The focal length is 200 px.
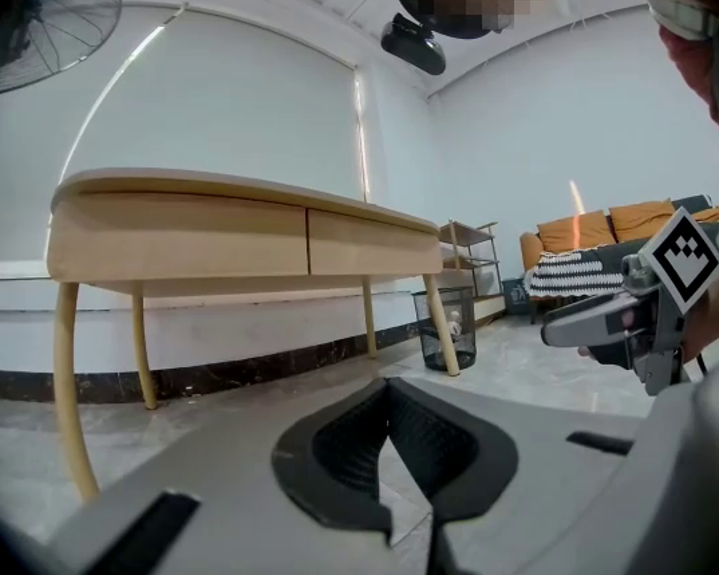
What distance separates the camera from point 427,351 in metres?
0.648

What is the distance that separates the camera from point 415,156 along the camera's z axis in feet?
4.807

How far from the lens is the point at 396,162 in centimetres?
129.1

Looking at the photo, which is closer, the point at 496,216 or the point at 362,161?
the point at 362,161

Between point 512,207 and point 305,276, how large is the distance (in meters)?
1.914

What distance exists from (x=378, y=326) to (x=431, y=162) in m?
1.613

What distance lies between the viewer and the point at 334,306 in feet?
2.860

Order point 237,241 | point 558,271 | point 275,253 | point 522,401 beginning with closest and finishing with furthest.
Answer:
point 237,241
point 275,253
point 522,401
point 558,271

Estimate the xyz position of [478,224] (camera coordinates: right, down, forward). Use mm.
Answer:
(1120, -595, 1660)

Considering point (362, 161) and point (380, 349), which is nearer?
point (380, 349)

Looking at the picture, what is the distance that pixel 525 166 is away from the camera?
4.153 ft

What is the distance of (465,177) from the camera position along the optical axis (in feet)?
5.614

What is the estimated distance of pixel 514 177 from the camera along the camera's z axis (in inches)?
53.27

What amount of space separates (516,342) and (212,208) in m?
1.053

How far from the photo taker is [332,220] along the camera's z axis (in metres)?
0.348

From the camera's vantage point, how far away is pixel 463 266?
138.9 cm

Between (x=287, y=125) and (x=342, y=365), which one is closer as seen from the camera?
(x=342, y=365)

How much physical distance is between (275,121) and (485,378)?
63.19 inches

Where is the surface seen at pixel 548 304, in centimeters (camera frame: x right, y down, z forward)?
(134.2, 14.2, 109.3)

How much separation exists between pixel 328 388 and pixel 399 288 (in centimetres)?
71.2

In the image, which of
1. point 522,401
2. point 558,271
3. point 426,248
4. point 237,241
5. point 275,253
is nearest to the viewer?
point 237,241

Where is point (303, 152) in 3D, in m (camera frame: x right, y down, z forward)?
(-0.358, -0.817, 1.075)

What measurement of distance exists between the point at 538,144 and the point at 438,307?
1973 mm
